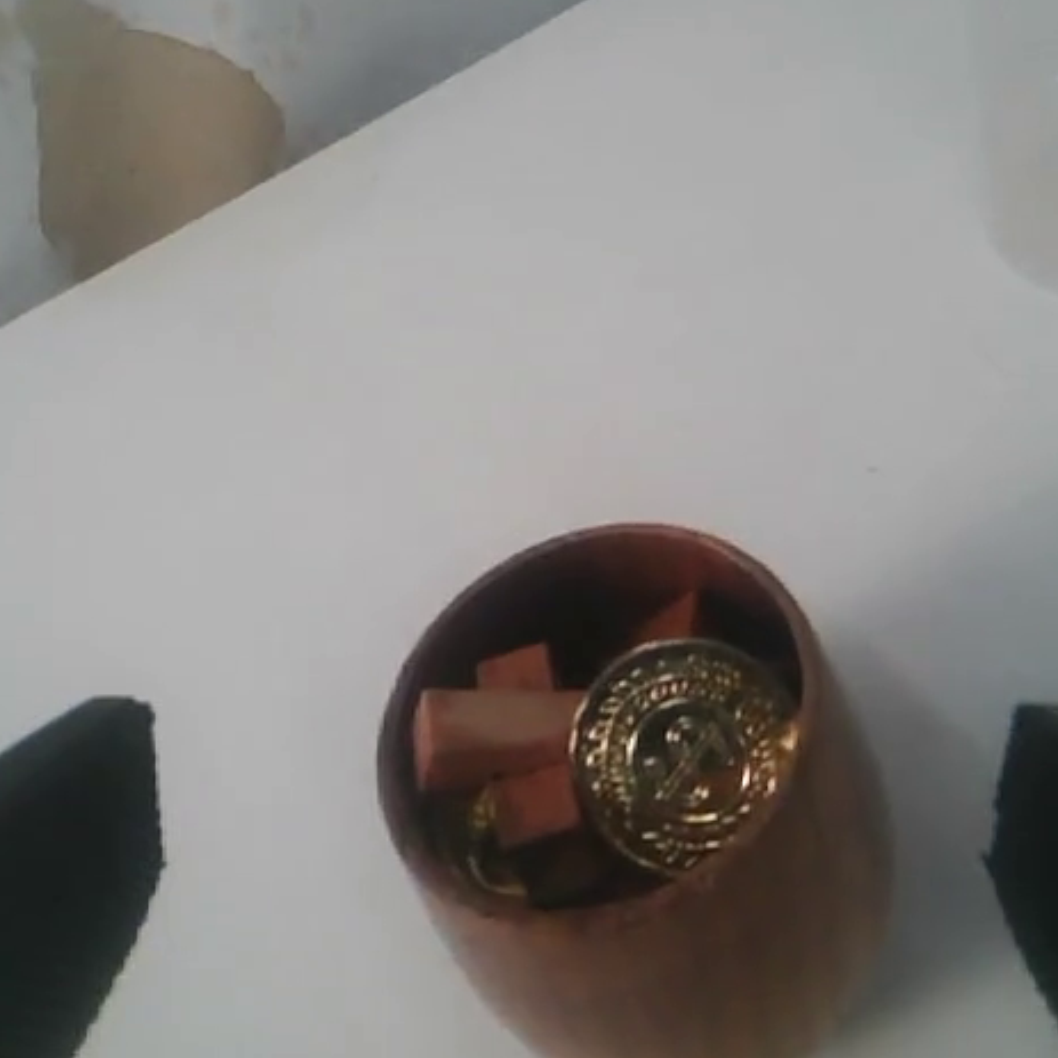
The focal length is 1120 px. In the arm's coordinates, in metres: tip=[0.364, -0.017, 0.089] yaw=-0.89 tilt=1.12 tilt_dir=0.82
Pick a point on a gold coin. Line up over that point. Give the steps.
Gold coin: pixel (684, 752)
Going straight down, the gripper lands at: (638, 868)
Offset right in the picture ~ 0.005 m
Offset up in the picture ~ 0.018 m
Picture right, in the arm's axes = (cos(yaw), sin(yaw)) = (cos(-0.89), sin(-0.89)) = (0.629, -0.777)
Picture up, in the arm's axes = (-sin(yaw), cos(yaw)) = (0.777, 0.629)
Move = offset right * picture right + offset up * picture up = 0.005 * (0.629, -0.777) + 0.018 * (0.777, 0.629) = (0.017, 0.007) m
New position = tip + move = (0.364, -0.017) + (0.017, 0.007) = (0.381, -0.010) m
Distance to move = sqrt(0.017**2 + 0.007**2) = 0.018 m
Lined up before moving (within 0.02 m)? 0.018 < 0.02, so yes
